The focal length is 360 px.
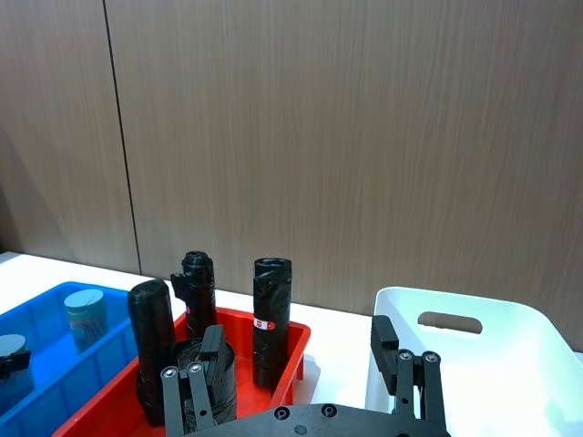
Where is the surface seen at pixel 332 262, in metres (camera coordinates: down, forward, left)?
(0.074, 0.606, -0.073)

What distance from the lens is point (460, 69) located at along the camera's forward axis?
465 millimetres

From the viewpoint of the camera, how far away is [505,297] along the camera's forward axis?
535 millimetres

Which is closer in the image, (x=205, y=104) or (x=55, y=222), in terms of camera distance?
(x=205, y=104)

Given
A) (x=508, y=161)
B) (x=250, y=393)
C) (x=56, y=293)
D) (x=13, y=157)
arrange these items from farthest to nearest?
1. (x=13, y=157)
2. (x=56, y=293)
3. (x=508, y=161)
4. (x=250, y=393)

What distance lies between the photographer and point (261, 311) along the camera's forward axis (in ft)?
1.389

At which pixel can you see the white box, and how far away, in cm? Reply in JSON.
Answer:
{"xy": [474, 350], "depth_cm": 46.4}

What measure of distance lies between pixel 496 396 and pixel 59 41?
2.863 feet

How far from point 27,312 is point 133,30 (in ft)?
1.527

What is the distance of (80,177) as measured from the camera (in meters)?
0.709

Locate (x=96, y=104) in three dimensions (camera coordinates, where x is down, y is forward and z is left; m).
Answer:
(-0.210, 0.650, 0.353)

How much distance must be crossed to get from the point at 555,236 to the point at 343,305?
328 millimetres

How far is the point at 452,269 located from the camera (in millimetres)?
547

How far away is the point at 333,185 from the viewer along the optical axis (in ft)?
1.854

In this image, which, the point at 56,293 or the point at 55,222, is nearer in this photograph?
the point at 56,293

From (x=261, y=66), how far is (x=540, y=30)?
362 mm

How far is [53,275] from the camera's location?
2.406 ft

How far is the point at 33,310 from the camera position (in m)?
0.505
